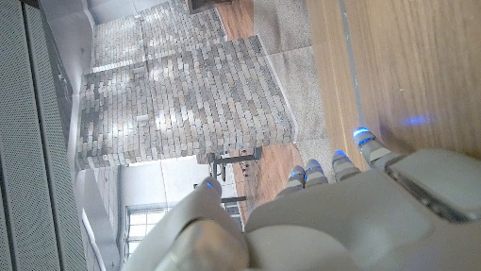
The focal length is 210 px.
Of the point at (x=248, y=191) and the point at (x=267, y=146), the point at (x=248, y=191) is higher.
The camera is 80 mm above the table.
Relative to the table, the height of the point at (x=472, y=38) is 0 mm.
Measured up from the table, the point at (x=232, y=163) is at 262 mm.
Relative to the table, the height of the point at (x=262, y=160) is 173 mm.
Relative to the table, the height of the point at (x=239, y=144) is 233 mm.
